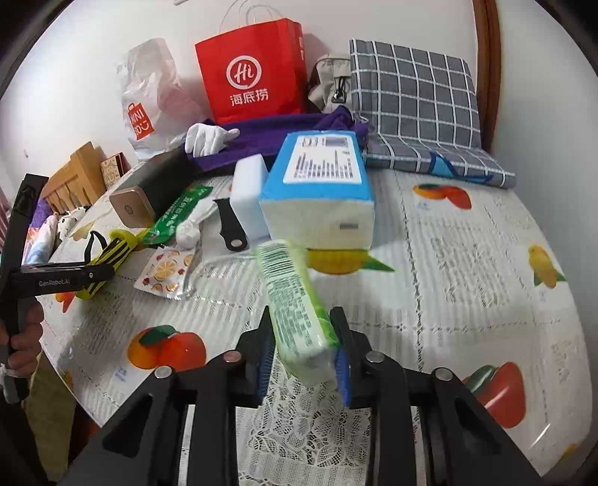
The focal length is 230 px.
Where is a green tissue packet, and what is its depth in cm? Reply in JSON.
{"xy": [304, 333], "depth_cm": 9.4}
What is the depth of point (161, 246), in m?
0.231
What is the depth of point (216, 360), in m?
0.072
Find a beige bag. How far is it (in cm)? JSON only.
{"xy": [331, 74], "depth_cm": 38.0}
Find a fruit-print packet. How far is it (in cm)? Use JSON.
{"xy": [163, 277], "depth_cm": 19.2}
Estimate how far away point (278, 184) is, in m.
0.181
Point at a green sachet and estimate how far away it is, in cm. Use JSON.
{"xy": [163, 230], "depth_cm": 24.8}
